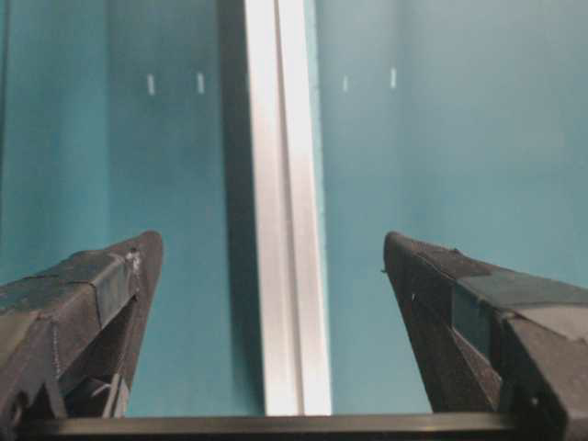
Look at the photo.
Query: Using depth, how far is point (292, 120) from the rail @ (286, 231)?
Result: 6.9 centimetres
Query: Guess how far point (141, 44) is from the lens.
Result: 38.0 centimetres
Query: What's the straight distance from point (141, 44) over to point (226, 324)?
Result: 18.9 centimetres
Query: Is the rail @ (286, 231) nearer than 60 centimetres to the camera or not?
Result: yes
